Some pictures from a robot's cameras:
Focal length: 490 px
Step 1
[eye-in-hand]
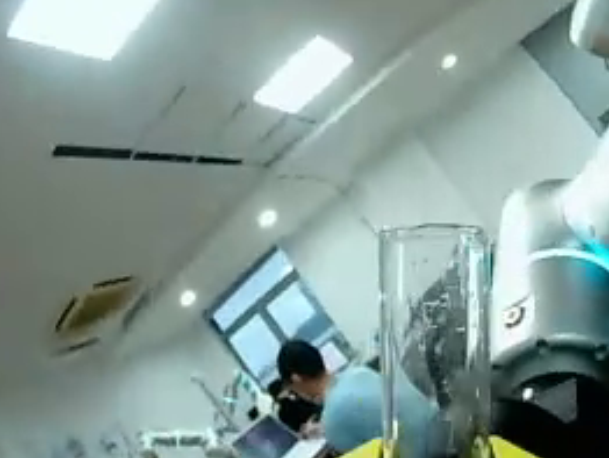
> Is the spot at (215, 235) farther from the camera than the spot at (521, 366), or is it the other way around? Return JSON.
{"estimate": "spot at (215, 235)"}
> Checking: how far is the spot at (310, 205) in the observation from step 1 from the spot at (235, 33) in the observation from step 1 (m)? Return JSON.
{"estimate_m": 3.2}
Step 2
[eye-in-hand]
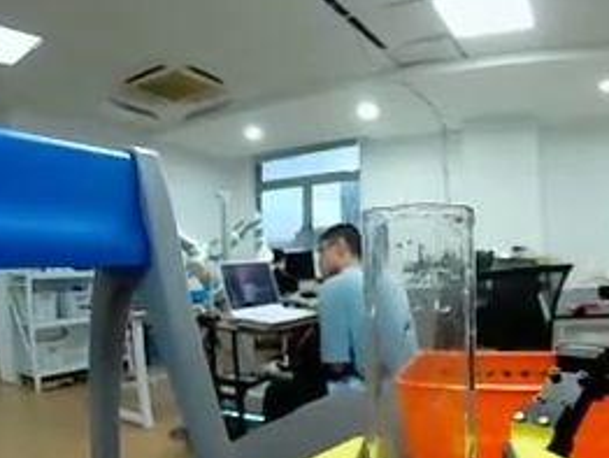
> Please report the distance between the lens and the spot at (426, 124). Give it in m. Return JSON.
{"estimate_m": 5.2}
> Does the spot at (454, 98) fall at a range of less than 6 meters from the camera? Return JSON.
{"estimate": true}
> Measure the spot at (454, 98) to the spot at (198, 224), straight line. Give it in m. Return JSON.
{"estimate_m": 3.2}
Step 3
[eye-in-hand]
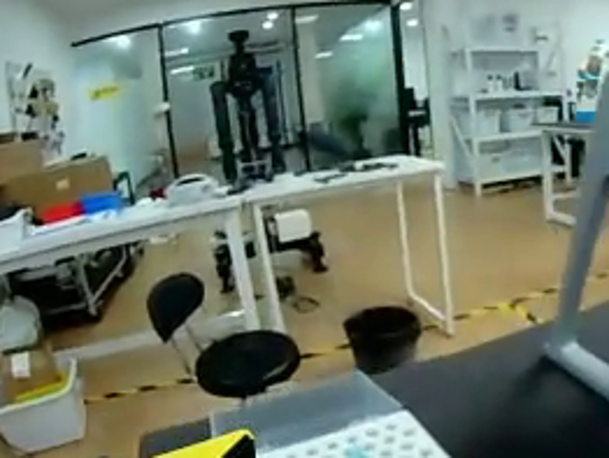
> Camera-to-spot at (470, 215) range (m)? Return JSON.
{"estimate_m": 3.8}
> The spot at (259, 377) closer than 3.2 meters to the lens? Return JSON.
{"estimate": true}
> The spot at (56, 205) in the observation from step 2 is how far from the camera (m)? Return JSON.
{"estimate_m": 0.2}
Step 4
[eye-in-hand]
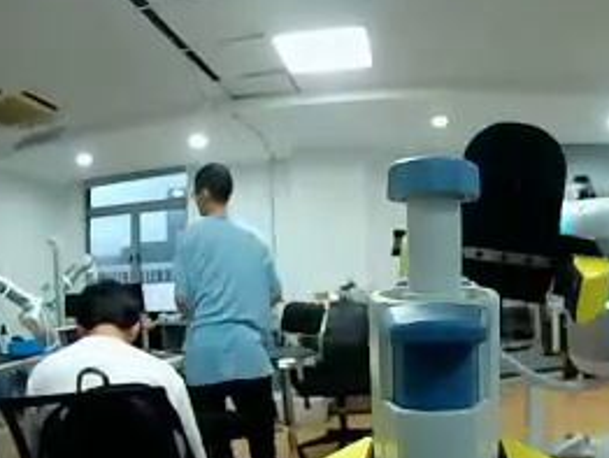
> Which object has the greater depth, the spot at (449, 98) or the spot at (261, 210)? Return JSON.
{"estimate": "spot at (261, 210)"}
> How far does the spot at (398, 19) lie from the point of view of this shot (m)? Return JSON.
{"estimate_m": 2.8}
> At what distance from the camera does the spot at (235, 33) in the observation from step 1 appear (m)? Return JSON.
{"estimate_m": 2.5}
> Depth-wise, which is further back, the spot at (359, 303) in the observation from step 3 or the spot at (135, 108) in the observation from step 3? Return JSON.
{"estimate": "spot at (135, 108) in the observation from step 3"}
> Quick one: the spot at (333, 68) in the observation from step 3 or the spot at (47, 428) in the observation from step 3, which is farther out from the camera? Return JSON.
{"estimate": "spot at (333, 68) in the observation from step 3"}
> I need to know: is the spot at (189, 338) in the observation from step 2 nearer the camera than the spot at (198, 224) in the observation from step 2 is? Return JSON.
{"estimate": true}
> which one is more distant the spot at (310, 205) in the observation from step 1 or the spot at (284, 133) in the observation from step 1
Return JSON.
{"estimate": "spot at (310, 205) in the observation from step 1"}
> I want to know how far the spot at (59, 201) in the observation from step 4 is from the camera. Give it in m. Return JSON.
{"estimate_m": 5.7}
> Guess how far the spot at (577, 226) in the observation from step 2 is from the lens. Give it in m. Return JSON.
{"estimate_m": 4.4}
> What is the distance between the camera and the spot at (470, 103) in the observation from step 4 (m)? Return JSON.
{"estimate_m": 3.9}
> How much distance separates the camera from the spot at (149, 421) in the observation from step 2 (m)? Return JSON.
{"estimate_m": 2.9}
